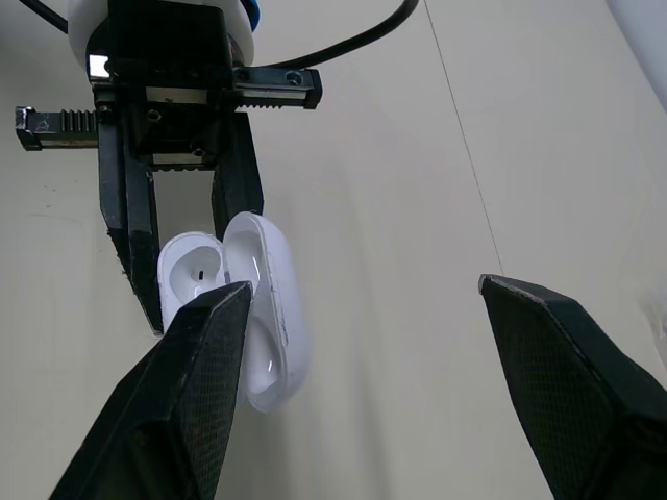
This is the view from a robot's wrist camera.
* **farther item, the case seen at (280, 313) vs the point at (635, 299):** The point at (635, 299)
